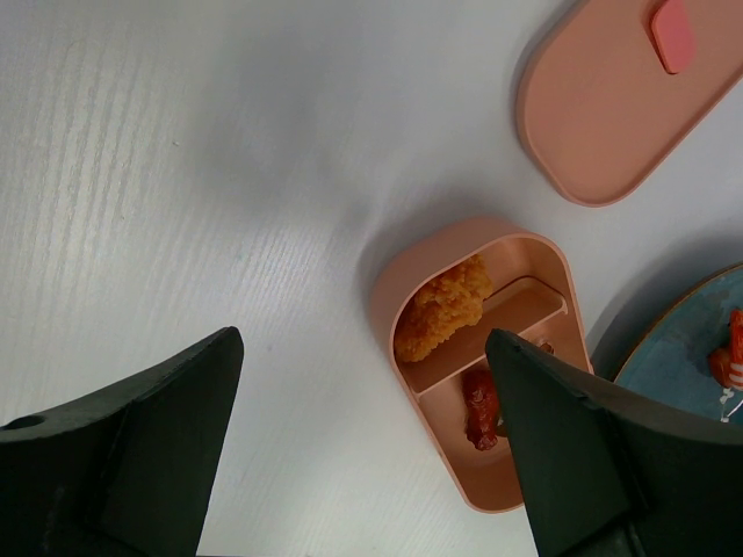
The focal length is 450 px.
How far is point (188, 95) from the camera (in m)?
0.18
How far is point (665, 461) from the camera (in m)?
0.06
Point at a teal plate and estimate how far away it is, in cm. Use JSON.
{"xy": [666, 370], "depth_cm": 34.0}
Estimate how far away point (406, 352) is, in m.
0.24
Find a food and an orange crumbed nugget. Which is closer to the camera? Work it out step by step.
Food: at (478, 388), depth: about 26.9 cm
Orange crumbed nugget: at (447, 304), depth: about 21.7 cm
Compare the depths: 21.7 < 26.9
Answer: orange crumbed nugget
